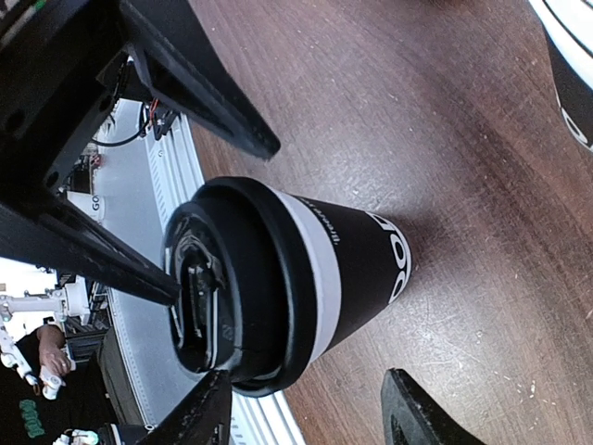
Does the surface at (499, 184) lie farther from the camera than the cup located at (296, 273)? True or false?

true

If I'm looking through this camera, how far away is the surface at (145, 311)?

48.5 cm

Estimate depth: the surface at (40, 147).

8.2 cm

